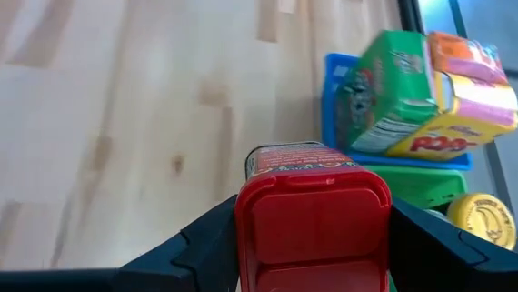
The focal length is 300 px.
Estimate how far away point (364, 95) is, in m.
0.257
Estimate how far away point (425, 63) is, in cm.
22.4
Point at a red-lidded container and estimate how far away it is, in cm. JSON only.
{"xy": [312, 228], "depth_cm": 8.4}
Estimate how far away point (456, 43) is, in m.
0.242
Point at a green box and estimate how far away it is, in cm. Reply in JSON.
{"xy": [386, 88], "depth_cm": 22.4}
